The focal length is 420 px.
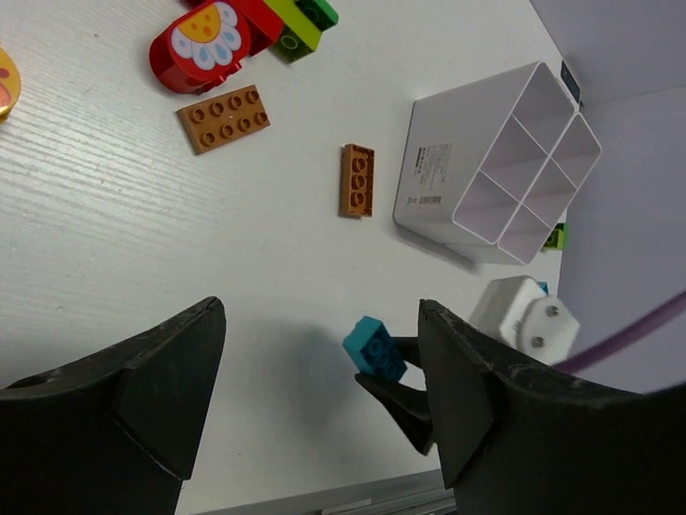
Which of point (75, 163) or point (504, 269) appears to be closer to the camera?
point (75, 163)

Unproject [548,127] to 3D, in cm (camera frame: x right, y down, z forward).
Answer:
(22.3, -14.0, 43.6)

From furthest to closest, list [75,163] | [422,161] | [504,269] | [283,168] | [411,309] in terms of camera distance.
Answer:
[504,269] > [411,309] > [422,161] > [283,168] > [75,163]

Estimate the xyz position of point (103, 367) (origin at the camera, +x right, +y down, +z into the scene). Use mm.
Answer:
(-46, 21, 83)

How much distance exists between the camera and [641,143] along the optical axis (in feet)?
2.578

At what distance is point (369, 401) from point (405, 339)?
0.125 m

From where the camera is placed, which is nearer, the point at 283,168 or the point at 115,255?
the point at 115,255

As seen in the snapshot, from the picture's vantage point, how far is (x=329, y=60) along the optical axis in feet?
1.222

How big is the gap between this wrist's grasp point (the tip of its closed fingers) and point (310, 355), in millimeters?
233

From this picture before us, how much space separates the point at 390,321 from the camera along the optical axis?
445 millimetres

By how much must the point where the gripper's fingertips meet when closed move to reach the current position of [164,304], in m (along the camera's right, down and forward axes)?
(-0.109, 0.012, 0.133)

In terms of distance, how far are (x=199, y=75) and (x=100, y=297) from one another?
15.0 centimetres

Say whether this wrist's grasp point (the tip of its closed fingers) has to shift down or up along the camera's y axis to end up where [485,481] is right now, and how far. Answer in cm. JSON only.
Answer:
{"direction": "down", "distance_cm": 2.7}

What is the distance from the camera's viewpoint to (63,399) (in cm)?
6.2

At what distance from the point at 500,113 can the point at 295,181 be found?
194 millimetres

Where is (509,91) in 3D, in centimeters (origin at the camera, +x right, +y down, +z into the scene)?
(15.6, -15.2, 37.3)

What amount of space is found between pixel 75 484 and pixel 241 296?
257 millimetres

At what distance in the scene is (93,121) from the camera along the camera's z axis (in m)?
0.249

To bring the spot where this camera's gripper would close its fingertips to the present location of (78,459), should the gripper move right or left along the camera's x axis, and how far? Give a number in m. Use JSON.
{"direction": "left", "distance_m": 0.035}

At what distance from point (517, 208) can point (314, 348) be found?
0.846ft

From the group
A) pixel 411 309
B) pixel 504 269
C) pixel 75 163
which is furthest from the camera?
pixel 504 269

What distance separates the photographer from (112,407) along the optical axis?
0.075 meters

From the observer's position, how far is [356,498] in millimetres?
423

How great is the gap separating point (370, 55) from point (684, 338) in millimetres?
683

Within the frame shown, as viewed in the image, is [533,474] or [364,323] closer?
[533,474]

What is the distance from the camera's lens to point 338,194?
38.6cm

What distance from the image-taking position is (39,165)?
23.1 cm
